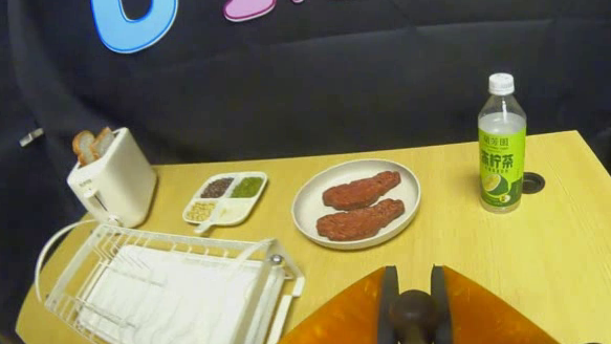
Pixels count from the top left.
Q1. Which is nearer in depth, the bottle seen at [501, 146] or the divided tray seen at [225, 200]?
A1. Between the divided tray seen at [225, 200] and the bottle seen at [501, 146], the nearer to the camera turns out to be the bottle.

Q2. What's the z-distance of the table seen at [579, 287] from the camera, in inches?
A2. Seen from the camera, the table seen at [579, 287] lies at a depth of 10.2 in.

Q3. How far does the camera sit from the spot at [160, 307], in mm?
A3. The spot at [160, 307] has a depth from the camera of 445 mm.

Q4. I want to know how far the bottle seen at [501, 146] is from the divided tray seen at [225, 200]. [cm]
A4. As the crow flies, the bottle seen at [501, 146] to the divided tray seen at [225, 200] is 47.0 cm.

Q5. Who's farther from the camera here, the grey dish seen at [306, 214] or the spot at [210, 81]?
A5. Of the grey dish seen at [306, 214] and the spot at [210, 81], the more distant from the viewpoint is the spot at [210, 81].

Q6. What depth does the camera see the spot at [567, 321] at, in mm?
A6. Along the camera's viewing axis, the spot at [567, 321] is 237 mm out.

